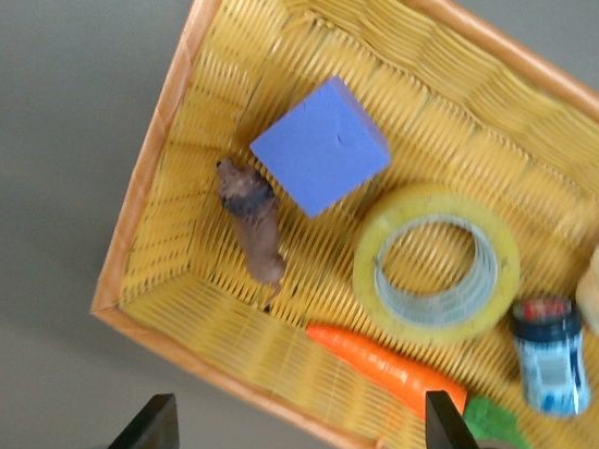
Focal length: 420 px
Does the right side of the frame lie nearer to the tray at (151, 161) than the left side does?
A) no B) yes
A

Reading the photo left to right like a line of English text, do you come to the tray at (151, 161) before or after the photo's centre?
A) before B) after
A

